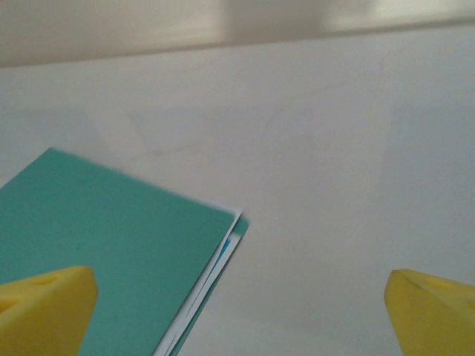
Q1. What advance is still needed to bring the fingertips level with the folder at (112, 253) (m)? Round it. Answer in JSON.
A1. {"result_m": 0.10}

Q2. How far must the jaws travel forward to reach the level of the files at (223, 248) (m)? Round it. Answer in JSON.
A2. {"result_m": 0.09}

